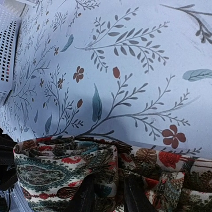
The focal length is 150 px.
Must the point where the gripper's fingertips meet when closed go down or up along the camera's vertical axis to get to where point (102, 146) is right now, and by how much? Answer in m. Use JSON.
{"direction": "up", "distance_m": 0.025}

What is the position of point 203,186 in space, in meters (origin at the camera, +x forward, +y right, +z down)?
(0.061, 0.052, 0.043)

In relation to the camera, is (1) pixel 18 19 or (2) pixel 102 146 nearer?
(2) pixel 102 146

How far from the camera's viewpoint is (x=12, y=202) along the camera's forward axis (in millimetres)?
420

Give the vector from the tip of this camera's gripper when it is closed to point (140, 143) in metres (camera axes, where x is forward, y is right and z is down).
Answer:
(0.003, 0.021, -0.027)

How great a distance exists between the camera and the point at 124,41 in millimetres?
109

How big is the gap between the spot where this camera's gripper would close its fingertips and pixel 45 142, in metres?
0.052

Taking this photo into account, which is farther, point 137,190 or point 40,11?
point 40,11

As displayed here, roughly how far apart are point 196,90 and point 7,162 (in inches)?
5.71

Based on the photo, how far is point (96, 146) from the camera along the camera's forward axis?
3.78 inches

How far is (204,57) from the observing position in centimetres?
7.0

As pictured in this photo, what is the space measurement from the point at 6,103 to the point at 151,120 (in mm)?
474

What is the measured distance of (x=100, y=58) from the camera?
0.412 feet

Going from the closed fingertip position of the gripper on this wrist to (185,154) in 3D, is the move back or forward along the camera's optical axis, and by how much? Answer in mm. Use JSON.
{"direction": "back", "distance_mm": 18}

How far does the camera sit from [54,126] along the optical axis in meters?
0.175

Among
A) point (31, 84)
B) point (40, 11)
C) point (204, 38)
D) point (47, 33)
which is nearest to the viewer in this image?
point (204, 38)

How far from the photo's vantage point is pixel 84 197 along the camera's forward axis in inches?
2.58

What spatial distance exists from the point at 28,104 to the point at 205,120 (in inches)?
10.36

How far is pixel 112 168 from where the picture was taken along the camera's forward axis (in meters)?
0.091

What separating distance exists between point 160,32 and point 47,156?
0.109m

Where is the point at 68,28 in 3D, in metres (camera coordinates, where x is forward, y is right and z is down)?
(0.168, -0.047, -0.097)

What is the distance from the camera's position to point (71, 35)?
0.162 meters

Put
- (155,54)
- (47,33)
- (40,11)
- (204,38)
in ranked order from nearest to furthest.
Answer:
(204,38), (155,54), (47,33), (40,11)

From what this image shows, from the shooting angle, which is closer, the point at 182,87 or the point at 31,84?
the point at 182,87

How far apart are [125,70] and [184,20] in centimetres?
5.5

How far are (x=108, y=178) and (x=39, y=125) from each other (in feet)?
0.510

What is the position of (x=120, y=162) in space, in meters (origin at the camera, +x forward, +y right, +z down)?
(0.101, 0.010, 0.040)
